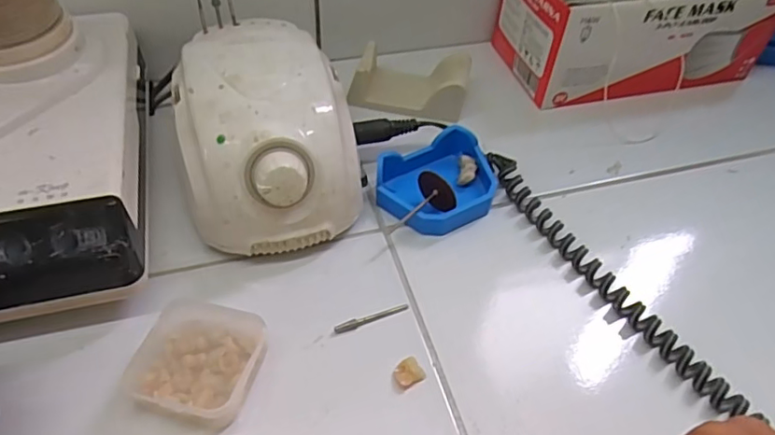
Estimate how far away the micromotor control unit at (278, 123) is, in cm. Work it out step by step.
Endpoints: (266, 19), (266, 255)
Physical size ≈ 14.7 cm
Size in the image = 255 - 19 = 236 px
Focal length ≈ 560 px
Distance = focal length × physical size / size in the image = 560 × 14.7 / 236 = 34.9 cm
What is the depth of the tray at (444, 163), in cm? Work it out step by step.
Endpoints: (376, 204), (487, 159)
Physical size ≈ 7.9 cm
Size in the image = √((487 - 376)² + (204 - 159)²) = 120 px
Distance = focal length × physical size / size in the image = 560 × 7.9 / 120 = 36.9 cm
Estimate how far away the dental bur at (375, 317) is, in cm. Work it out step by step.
Endpoints: (333, 331), (408, 305)
Physical size ≈ 4.4 cm
Size in the image = √((408 - 333)² + (331 - 305)²) = 79 px
Distance = focal length × physical size / size in the image = 560 × 4.4 / 79 = 31.2 cm
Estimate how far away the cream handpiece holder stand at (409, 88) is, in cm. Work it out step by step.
Endpoints: (355, 71), (466, 89)
Physical size ≈ 8.7 cm
Size in the image = √((466 - 355)² + (89 - 71)²) = 112 px
Distance = focal length × physical size / size in the image = 560 × 8.7 / 112 = 43.5 cm
